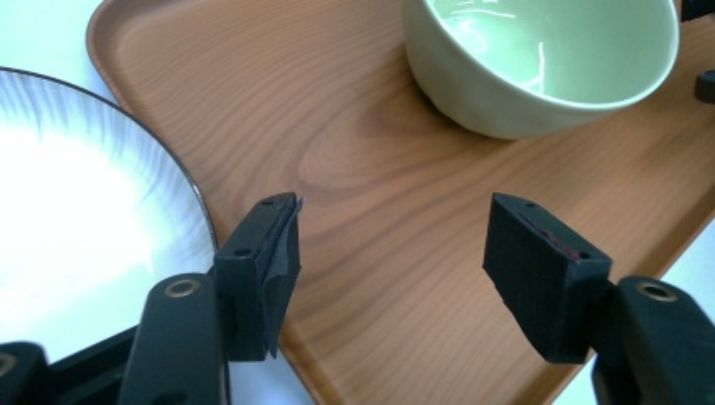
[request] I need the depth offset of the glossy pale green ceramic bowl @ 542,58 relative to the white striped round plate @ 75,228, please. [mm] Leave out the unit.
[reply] 67
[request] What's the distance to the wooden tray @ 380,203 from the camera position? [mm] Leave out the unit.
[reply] 177
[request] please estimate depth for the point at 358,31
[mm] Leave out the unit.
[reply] 207
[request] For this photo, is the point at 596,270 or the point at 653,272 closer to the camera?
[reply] point at 596,270
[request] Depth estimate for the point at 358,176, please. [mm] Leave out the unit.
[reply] 179
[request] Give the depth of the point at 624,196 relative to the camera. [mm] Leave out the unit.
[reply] 209
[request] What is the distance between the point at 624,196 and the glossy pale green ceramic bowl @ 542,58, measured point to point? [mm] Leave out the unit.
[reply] 93
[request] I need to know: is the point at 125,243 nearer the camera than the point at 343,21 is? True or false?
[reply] true
